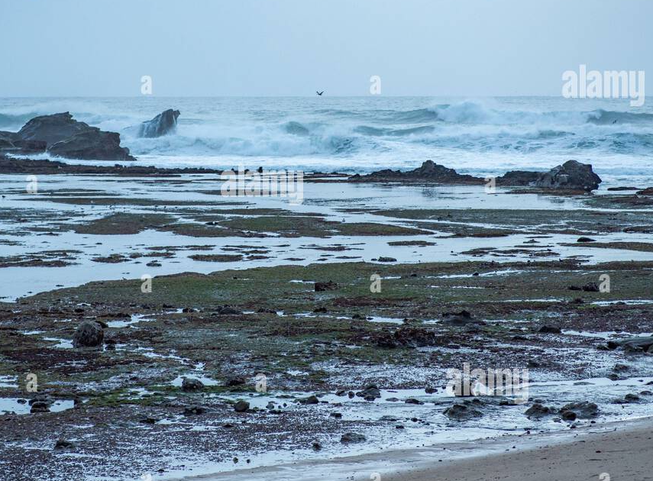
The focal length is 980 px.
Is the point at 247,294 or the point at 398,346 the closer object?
the point at 398,346

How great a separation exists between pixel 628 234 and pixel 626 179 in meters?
33.2

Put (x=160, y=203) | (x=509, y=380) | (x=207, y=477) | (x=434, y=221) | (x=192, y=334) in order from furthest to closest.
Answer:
(x=160, y=203) > (x=434, y=221) > (x=192, y=334) > (x=509, y=380) > (x=207, y=477)

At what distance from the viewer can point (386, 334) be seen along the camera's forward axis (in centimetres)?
1653

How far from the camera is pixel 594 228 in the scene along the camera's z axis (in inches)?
1422

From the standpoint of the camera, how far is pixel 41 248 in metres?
28.7

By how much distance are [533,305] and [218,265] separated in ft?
30.0

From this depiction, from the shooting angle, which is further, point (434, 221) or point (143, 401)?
point (434, 221)

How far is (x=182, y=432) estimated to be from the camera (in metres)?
11.1

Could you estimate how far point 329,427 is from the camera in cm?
1132

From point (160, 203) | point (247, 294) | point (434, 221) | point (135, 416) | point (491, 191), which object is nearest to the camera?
point (135, 416)

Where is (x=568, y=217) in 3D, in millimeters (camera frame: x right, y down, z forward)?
(9720, -915, 40094)

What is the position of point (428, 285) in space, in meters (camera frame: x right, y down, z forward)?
(2.31, 1.02, 22.52)

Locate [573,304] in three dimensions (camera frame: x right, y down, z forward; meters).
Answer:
(4.91, 1.27, 19.93)

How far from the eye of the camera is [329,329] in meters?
17.1

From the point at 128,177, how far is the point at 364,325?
50552mm

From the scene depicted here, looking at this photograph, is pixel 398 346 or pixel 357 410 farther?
pixel 398 346

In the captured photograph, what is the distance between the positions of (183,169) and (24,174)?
11.8m

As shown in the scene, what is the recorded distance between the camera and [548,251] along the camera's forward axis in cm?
2907

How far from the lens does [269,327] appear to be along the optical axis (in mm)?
17272

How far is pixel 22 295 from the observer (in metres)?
20.5

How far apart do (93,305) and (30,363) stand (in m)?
5.26

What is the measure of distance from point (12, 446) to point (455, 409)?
521 centimetres
